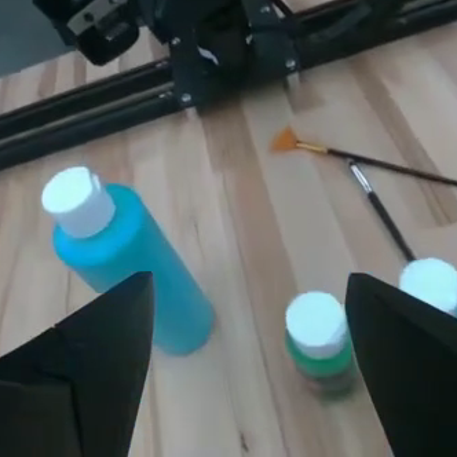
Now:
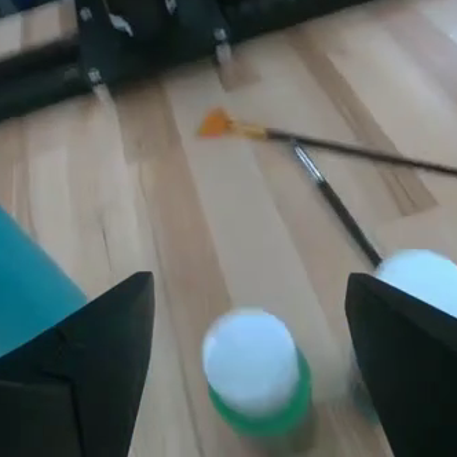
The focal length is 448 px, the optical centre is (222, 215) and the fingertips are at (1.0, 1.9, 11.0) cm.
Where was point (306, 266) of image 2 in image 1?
[356, 261]
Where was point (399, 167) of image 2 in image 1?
[438, 184]
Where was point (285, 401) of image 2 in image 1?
[338, 351]
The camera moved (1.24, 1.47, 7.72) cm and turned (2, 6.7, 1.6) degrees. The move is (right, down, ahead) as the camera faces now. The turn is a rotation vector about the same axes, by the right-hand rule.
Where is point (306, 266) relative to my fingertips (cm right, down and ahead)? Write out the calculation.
Same point in image 1: (356, 261)
Lens distortion: small
With the camera's turn undone = (356, 261) rotated by (-2, -6.7, -1.6) degrees = (302, 272)
Parallax in y = 272 - 266 = 6 px, too small to triangulate
Depth by eye ≈ 24.7 cm
Right of the camera = (x - centre x) · depth / focal length = (306 - 222) · 24.7 / 448 = 4.6 cm
Down from the camera = (y - centre y) · depth / focal length = (266 - 215) · 24.7 / 448 = 2.8 cm
Offset = (right, down, depth) - fingertips = (4.6, 2.8, 24.7) - (1.0, 1.9, 11.0) = (3.6, 0.9, 13.7) cm
Between the fingers? no
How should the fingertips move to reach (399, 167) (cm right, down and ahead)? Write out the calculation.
Same point in image 1: (438, 184)
Lens distortion: small
With the camera's turn undone = (438, 184) rotated by (-2, -6.7, -1.6) degrees = (376, 196)
Parallax in y = 196 - 167 = 29 px
Pixels from centre = 196 - 215 = -19 px
Depth = (focal length · move down - pixels from centre · move ahead) / parallax = (448 · 1.47 - (-19) · 7.72) / 29 = (658.56 - (-146.68)) / 29 = 805.24 / 29 = 27.8 cm
Right of the camera = (x - centre x) · depth / focal length = (399 - 222) · 27.8 / 448 = 11.0 cm
Down from the camera = (y - centre y) · depth / focal length = (167 - 215) · 27.8 / 448 = -3.0 cm
Offset = (right, down, depth) - fingertips = (11.0, -3.0, 27.8) - (1.0, 1.9, 11.0) = (10.0, -4.9, 16.8) cm
Between the fingers? no
